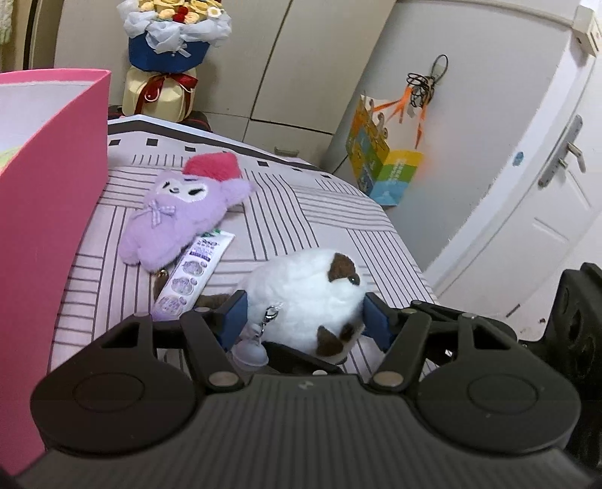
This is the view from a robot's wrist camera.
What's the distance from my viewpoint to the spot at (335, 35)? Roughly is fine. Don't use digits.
Seventy-six centimetres.
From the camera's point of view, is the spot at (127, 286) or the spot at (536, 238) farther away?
The spot at (536, 238).
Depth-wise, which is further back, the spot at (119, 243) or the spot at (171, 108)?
The spot at (171, 108).
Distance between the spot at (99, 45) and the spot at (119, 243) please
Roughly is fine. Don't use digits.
Seventy-eight centimetres.
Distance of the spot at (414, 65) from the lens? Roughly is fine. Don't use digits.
Seventy centimetres.
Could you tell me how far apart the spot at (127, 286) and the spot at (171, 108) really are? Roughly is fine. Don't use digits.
Fifty-six centimetres.
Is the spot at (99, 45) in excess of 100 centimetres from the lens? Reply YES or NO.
NO.
